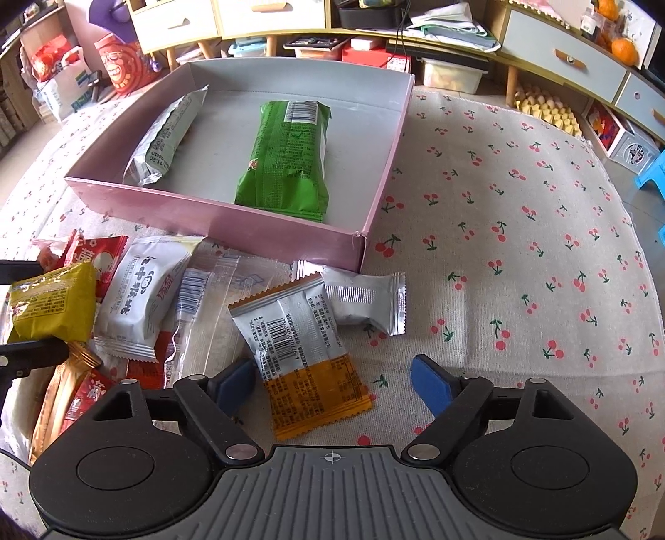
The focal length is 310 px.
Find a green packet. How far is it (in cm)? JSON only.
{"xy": [282, 180], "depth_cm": 16.6}
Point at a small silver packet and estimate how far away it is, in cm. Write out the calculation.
Pixel: (361, 298)
Edges: (345, 324), (351, 272)
Apparent size = sqrt((351 - 345)**2 + (324 - 272)**2) = 52 px
True size ~ 2.8 cm
Depth = focal length * true size / apparent size = 310 * 2.8 / 52 = 16.7 cm
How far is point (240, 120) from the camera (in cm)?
25.5
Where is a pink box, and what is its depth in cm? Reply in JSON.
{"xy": [368, 100], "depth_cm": 25.8}
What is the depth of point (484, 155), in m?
0.23
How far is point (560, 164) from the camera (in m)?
0.23
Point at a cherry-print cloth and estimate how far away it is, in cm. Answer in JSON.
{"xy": [504, 222], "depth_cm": 20.0}
